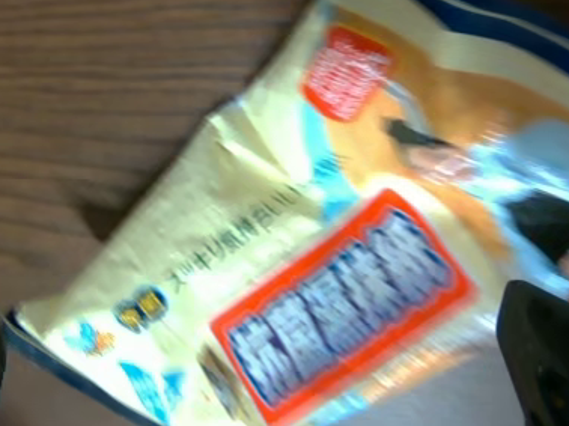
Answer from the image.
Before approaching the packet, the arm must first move 2.2 in right and 0.7 in up.
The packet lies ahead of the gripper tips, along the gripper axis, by 1.9 in.
